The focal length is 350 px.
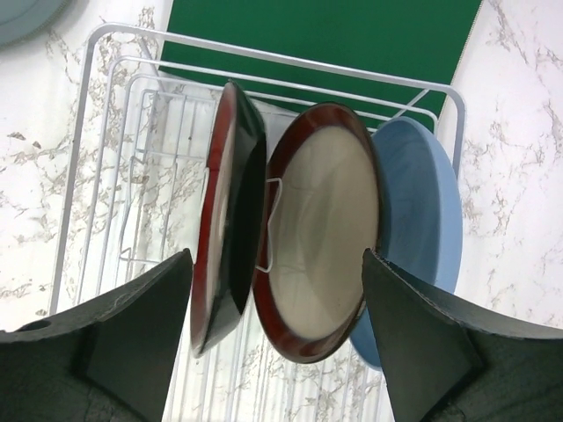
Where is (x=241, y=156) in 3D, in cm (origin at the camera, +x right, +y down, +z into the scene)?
(-2.0, -2.9, 18.2)

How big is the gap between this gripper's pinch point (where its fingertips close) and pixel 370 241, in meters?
0.077

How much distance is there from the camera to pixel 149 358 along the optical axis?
3.95 inches

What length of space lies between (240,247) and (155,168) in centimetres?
22.8

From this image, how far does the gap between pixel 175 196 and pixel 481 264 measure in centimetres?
36.7

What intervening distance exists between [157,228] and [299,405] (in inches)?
9.94

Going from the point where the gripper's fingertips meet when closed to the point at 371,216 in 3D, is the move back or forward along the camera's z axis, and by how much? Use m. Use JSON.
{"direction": "forward", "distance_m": 0.056}

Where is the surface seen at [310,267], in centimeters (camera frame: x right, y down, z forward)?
(2.4, 4.4, 27.0)

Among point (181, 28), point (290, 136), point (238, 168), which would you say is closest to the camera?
point (238, 168)

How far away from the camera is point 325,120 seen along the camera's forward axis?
0.872ft

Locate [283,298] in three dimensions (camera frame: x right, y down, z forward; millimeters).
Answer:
(3, 77, 306)

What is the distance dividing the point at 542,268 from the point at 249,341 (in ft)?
1.212

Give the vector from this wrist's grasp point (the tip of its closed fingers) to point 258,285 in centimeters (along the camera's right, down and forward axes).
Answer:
(-1.9, 5.1, 18.7)

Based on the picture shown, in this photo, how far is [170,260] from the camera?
0.431 feet

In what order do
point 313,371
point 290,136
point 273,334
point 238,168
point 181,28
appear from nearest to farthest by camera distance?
point 238,168
point 273,334
point 290,136
point 181,28
point 313,371

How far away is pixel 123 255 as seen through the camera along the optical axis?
362 millimetres

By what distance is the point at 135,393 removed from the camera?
9.2 centimetres

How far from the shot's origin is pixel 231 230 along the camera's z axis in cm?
17.3

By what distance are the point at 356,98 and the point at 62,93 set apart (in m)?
0.306

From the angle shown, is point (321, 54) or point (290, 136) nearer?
point (290, 136)

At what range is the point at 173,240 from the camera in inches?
14.50

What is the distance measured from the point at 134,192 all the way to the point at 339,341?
26.7 cm

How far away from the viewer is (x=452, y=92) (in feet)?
0.946

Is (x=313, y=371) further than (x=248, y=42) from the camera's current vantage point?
Yes

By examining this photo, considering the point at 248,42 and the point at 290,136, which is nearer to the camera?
the point at 290,136

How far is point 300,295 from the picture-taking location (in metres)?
0.280

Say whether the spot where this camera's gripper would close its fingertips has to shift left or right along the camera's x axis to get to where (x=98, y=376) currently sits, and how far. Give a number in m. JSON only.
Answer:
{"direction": "left", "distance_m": 0.037}
